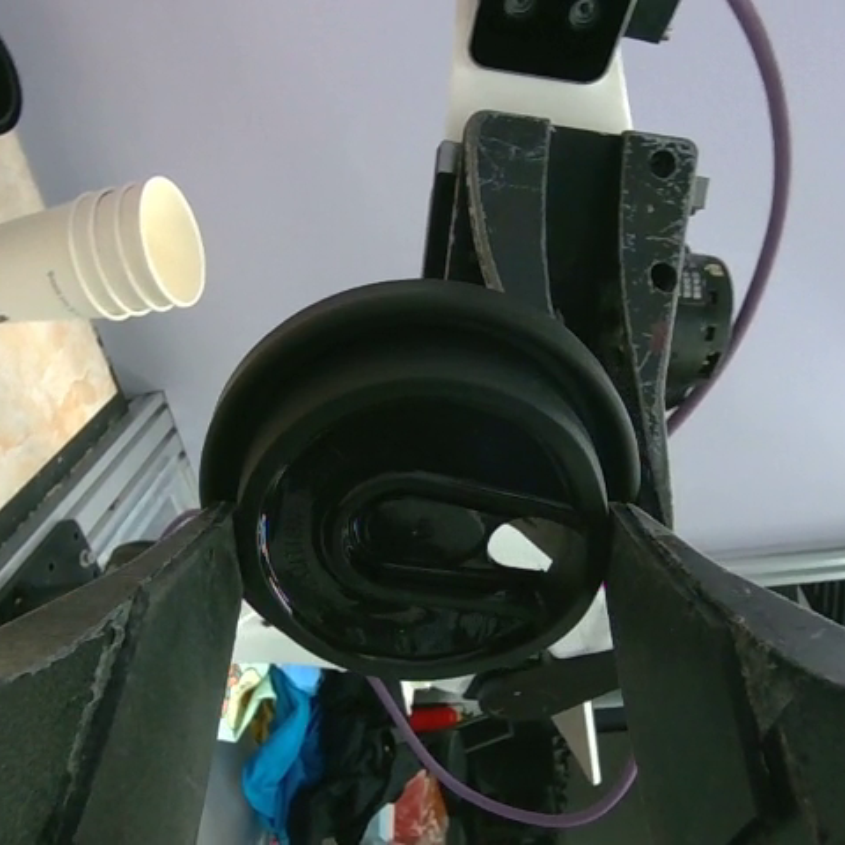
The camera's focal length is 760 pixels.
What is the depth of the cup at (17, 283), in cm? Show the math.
True size ≈ 6.7 cm
Edge pixels: (1, 224), (28, 321)
Size in pixels = √((28 - 1)² + (321 - 224)²) = 101 px
Distance = focal length × true size / size in pixels = 760 × 6.7 / 101 = 50.4 cm
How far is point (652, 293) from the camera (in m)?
0.20
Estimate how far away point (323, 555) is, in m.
0.14
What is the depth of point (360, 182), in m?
0.69
